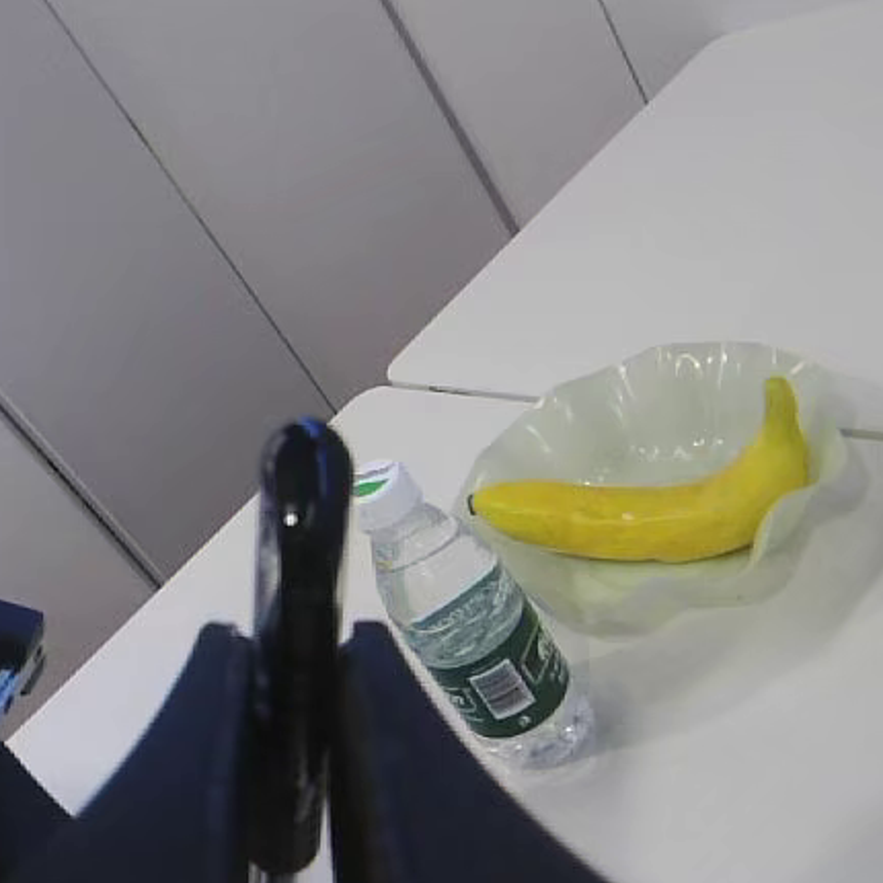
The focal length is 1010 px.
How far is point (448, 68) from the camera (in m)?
1.522
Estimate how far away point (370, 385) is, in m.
1.658
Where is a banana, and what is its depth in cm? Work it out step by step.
Location: (697, 520)
Opposite edges: (540, 545), (805, 444)
Size in pixels = sqrt((805 - 540)^2 + (545 - 444)^2) = 284 px
Physical size ≈ 15.4 cm
Distance = focal length * physical size / size in pixels = 1010 * 15.4 / 284 = 54.8 cm
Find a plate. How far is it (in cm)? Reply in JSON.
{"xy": [660, 417], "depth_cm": 63.0}
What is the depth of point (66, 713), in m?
0.813
